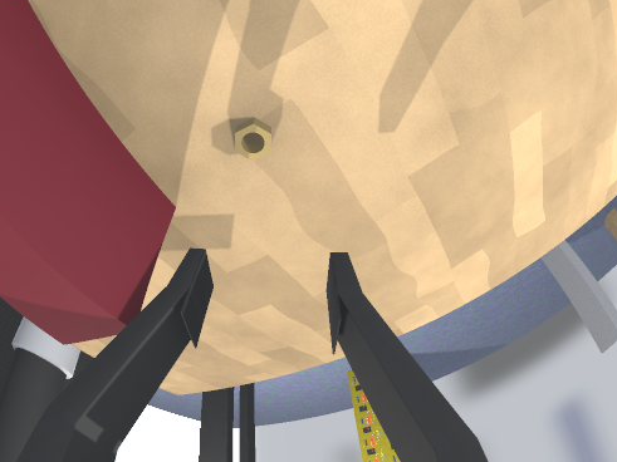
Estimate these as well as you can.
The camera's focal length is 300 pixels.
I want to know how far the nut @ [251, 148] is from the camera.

10.5 centimeters

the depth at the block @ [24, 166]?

5.4 centimeters

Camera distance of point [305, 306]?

18.5 centimeters

